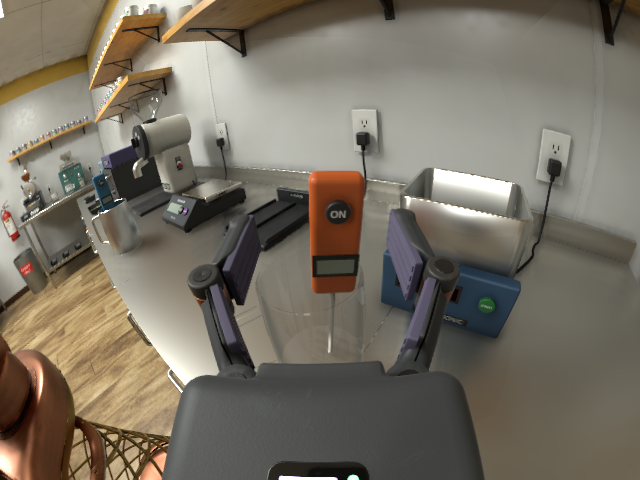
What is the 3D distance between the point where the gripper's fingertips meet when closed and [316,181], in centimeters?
5.2

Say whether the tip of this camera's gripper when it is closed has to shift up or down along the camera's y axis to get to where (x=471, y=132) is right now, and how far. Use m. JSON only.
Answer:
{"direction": "up", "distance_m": 0.234}

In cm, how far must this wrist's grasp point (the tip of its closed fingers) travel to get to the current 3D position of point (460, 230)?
20.8

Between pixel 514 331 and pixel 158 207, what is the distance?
42.98 inches

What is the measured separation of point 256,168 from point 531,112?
85.7 centimetres

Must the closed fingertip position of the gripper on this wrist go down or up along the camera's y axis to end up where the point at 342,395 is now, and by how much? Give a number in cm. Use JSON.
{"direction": "down", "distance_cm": 3.4}

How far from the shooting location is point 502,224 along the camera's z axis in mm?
233

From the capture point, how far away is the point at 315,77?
610mm

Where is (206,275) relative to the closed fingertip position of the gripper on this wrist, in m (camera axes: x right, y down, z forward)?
(-0.048, 0.015, -0.038)

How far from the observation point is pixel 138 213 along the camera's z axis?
808 mm

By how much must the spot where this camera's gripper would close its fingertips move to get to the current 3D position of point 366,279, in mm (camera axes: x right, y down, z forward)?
(75, 65, 279)

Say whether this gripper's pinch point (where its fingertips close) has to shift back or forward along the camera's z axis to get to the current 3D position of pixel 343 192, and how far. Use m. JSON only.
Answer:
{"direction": "forward", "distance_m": 0.039}

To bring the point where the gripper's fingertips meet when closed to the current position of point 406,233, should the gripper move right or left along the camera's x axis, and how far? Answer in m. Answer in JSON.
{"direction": "right", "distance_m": 0.039}

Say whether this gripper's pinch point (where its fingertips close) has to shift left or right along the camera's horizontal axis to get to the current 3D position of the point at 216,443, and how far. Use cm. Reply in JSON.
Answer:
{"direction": "left", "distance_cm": 2.3}

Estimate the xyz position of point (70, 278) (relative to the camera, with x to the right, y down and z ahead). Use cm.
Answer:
(-304.0, 46.9, 208.6)

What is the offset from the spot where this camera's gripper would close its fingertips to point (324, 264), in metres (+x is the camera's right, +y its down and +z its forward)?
(0.002, 0.020, 0.070)

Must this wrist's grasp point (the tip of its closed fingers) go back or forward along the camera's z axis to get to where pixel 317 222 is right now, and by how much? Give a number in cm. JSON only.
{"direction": "forward", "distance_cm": 5.1}

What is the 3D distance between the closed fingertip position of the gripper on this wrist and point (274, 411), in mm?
99

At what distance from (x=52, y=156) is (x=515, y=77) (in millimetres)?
4274

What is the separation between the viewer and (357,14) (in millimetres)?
454
